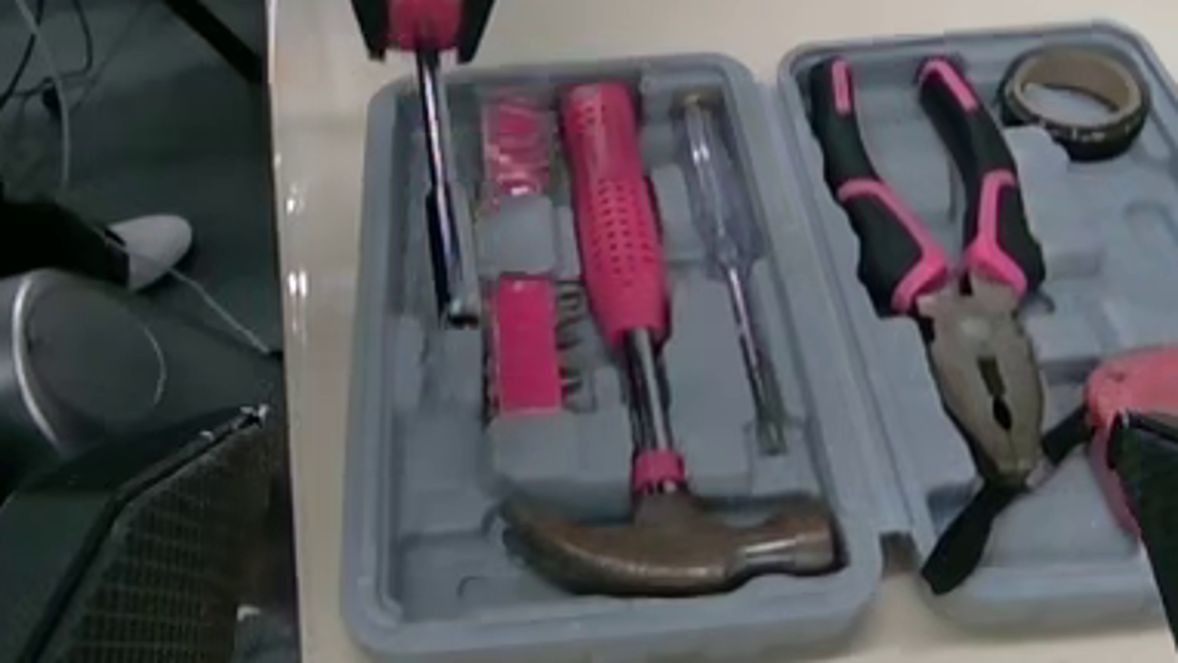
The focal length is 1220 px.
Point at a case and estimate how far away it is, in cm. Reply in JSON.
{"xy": [1170, 251], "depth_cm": 32.8}
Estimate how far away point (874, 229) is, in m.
0.327
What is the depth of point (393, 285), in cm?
32.6
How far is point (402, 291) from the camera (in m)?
0.334
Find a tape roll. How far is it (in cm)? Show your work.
Position in the image: (1053, 69)
Opposite edges: (1018, 62), (1137, 134)
Size in the image = √((1137 - 1018)² + (134 - 62)²) = 139 px
Physical size ≈ 4.3 cm
Depth = focal length × physical size / size in the image = 1220 × 4.3 / 139 = 37.7 cm
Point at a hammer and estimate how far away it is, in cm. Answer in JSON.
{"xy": [676, 547], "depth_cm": 26.9}
